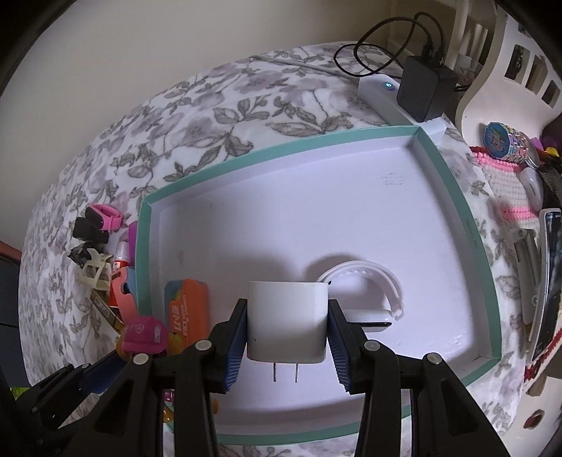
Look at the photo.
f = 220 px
(1) Along the viewing direction, how far away is the point at column 458, row 219? Round it.
Solution: The camera is 14cm from the point at column 458, row 219.
(2) the depth at the white charger at column 286, row 323? Round it.
Solution: The white charger at column 286, row 323 sits about 10cm away.
(3) Distance of the point at column 438, row 110 from the lens? Round it.
Solution: Its depth is about 14cm.
(4) How far from the camera would you say the point at column 381, row 269 is? Round it.
Solution: Looks like 14cm.
(5) What's the range from the camera to the point at column 439, row 176? Round it.
Solution: 16cm or so.
(6) How far into the scene is the point at column 249, row 215, counting from the camera? Round it.
Solution: Close to 19cm.
(7) Estimate the true distance between the point at column 381, row 269 and the white charger at column 286, row 323. Round it.
Solution: Straight line: 8cm.
(8) Give me the range from the camera to the point at column 446, row 318. Round it.
Solution: Its depth is about 14cm.
